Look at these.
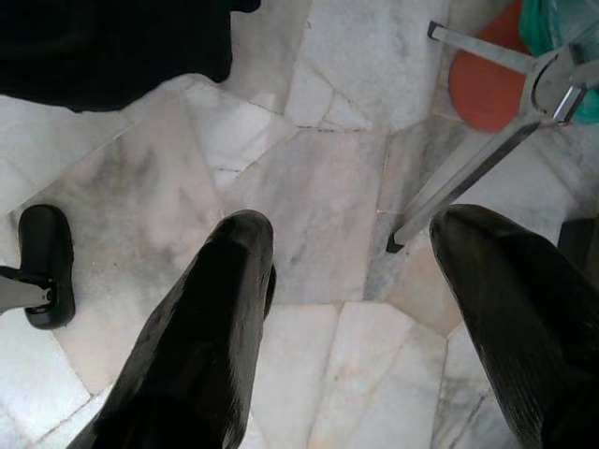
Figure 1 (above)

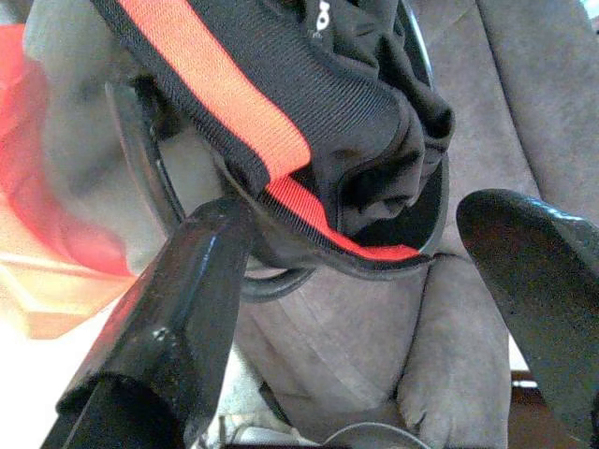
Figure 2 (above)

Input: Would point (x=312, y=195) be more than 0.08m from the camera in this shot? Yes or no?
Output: yes
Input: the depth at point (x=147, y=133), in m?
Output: 0.120m
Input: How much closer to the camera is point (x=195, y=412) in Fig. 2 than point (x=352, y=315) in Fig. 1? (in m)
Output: 0.642m
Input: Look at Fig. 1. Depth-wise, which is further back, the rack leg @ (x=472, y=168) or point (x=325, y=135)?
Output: point (x=325, y=135)
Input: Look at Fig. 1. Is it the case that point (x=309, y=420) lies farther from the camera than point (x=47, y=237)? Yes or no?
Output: yes
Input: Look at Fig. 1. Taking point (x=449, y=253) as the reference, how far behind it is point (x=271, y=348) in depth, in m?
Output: 0.580m
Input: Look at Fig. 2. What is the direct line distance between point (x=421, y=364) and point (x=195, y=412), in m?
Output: 0.743m
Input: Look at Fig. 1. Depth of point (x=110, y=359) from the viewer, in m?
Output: 0.625m
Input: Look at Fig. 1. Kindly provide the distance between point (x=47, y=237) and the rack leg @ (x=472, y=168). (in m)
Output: 0.631m
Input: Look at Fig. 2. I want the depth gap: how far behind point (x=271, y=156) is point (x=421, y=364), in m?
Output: 0.611m
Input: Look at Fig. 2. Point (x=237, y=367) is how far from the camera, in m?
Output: 0.757m
